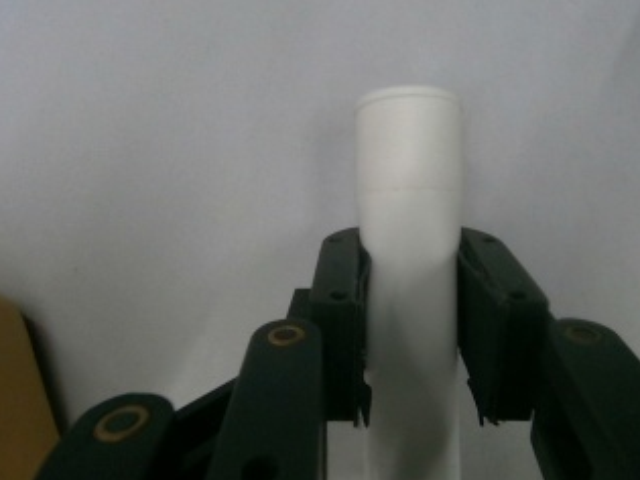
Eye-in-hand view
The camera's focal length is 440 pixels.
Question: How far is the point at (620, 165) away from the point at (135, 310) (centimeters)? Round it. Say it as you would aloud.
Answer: Thirteen centimetres

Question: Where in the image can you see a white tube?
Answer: (409, 263)

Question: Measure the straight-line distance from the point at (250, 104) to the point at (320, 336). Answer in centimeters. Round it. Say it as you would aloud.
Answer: Eight centimetres

